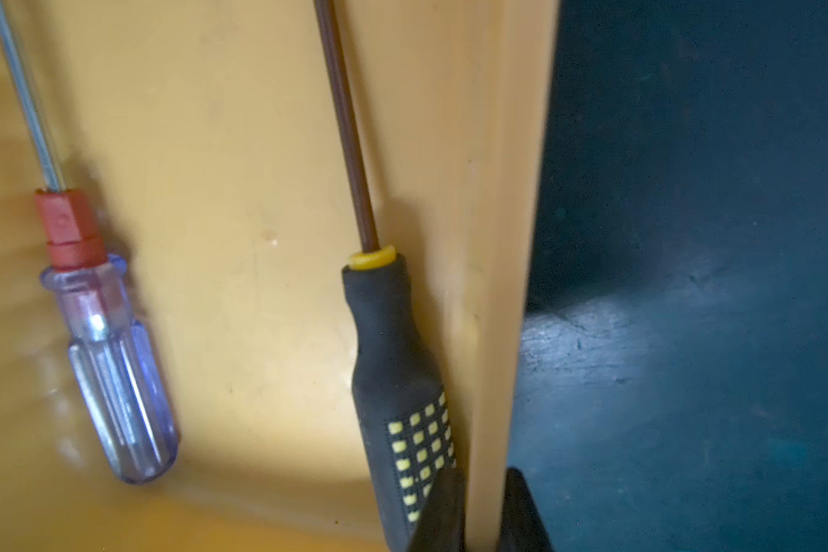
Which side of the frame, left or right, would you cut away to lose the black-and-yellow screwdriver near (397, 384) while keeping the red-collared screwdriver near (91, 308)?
right
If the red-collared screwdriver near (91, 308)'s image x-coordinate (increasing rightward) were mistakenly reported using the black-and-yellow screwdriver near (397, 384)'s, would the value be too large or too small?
too large
